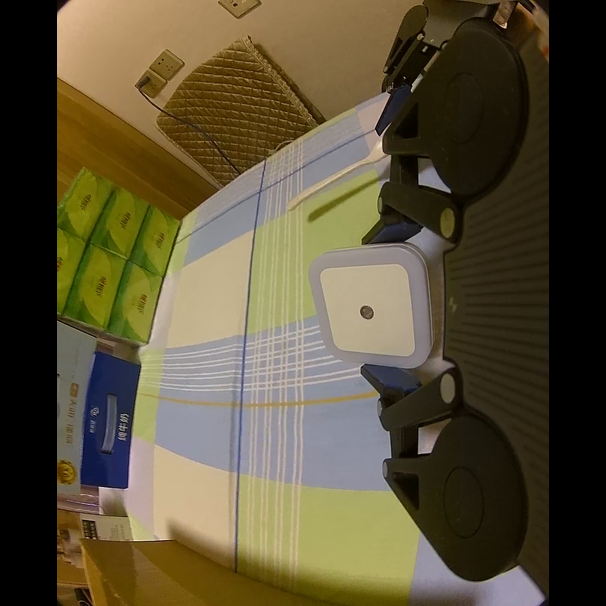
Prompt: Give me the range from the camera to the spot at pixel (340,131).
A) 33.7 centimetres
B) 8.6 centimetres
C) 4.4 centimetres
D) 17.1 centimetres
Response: A

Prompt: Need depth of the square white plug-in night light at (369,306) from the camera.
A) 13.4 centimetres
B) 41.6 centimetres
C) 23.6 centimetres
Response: A

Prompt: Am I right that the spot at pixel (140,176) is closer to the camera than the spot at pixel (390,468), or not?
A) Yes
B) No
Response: B

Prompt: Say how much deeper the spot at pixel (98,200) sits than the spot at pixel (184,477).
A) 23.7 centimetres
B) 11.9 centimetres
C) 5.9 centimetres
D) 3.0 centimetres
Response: B

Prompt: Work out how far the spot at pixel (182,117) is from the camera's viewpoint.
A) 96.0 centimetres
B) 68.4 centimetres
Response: B

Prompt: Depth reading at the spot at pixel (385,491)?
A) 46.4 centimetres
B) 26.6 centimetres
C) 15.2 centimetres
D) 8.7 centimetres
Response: C

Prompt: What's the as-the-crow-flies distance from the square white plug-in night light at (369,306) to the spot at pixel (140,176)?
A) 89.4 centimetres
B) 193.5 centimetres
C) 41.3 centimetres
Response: A

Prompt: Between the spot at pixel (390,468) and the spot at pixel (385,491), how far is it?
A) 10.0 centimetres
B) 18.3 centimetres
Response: A

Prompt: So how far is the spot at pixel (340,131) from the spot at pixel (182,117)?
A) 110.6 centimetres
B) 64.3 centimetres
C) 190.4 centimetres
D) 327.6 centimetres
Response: B

